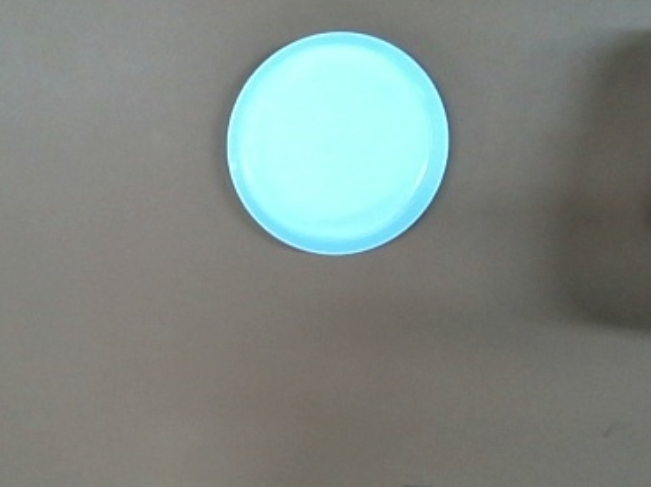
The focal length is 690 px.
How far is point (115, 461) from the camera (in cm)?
67.2
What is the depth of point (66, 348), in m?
0.649
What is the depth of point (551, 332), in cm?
61.9
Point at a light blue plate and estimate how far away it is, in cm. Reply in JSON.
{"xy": [339, 122], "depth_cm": 58.3}
